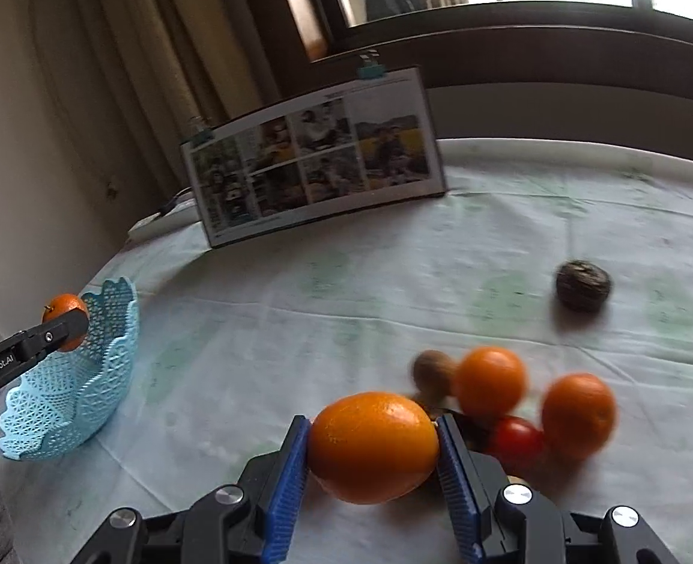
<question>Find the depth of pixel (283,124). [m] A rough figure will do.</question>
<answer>0.38</answer>
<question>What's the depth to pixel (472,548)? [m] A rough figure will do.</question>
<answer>0.06</answer>
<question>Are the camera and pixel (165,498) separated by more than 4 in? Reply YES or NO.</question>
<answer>YES.</answer>
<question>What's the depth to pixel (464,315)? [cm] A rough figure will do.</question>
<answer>23</answer>
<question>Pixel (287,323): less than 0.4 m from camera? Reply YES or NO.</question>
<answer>YES.</answer>
